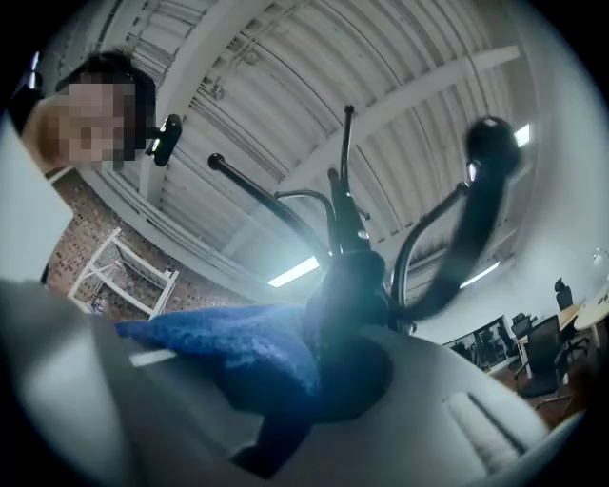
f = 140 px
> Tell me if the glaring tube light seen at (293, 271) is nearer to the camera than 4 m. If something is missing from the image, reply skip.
Yes.
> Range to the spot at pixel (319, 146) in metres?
That's 1.29 m.
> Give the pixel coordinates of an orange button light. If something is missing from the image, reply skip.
skip
